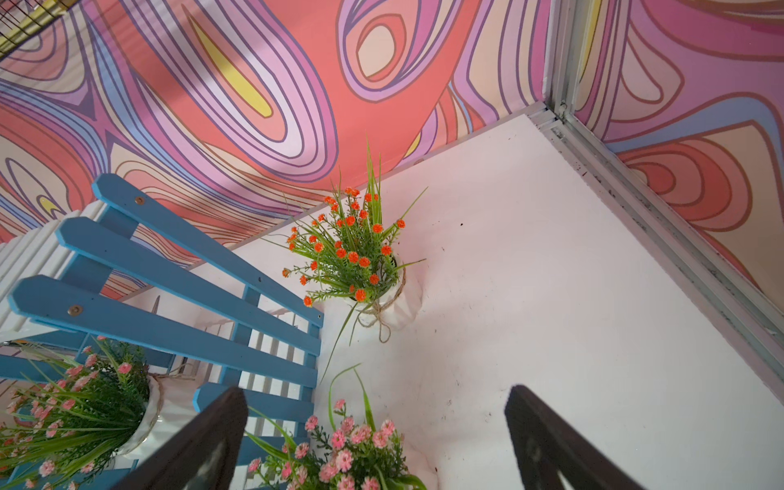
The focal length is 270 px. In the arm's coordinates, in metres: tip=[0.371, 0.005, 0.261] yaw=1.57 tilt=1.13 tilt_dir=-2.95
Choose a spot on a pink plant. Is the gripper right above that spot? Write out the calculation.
Pink plant: pixel (344, 460)
Where the gripper would land: (466, 439)
Error right in the picture ≈ -0.062 m
Error up in the picture ≈ -0.017 m
Picture right, in the arm's axes = (cos(yaw), sin(yaw)) = (cos(1.57), sin(1.57)) = (0.001, 1.000)
Picture up, in the arm's axes = (-sin(yaw), cos(yaw)) = (-1.000, 0.001)
Move = error right × picture right + error up × picture up = -0.062 × (0.001, 1.000) + (-0.017) × (-1.000, 0.001) = (0.017, -0.062) m
Target = tip + move = (0.371, 0.005) + (0.017, -0.062) = (0.388, -0.057) m
Length of the move = √(0.017² + (-0.062)²) = 0.064 m
Lined up (within 0.02 m)? 0.064 ≥ 0.02, so no
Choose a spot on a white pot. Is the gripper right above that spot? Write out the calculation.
White pot: pixel (170, 412)
Where the gripper would land: (466, 439)
Error right in the picture ≈ -0.365 m
Error up in the picture ≈ 0.026 m
Picture right, in the arm's axes = (cos(yaw), sin(yaw)) = (cos(1.57), sin(1.57)) = (0.001, 1.000)
Picture up, in the arm's axes = (-sin(yaw), cos(yaw)) = (-1.000, 0.001)
Move = error right × picture right + error up × picture up = -0.365 × (0.001, 1.000) + 0.026 × (-1.000, 0.001) = (-0.026, -0.365) m
Target = tip + move = (0.371, 0.005) + (-0.026, -0.365) = (0.345, -0.360) m
Length of the move = √((-0.026)² + (-0.365)²) = 0.366 m
Lined up (within 0.02 m)? 0.366 ≥ 0.02, so no
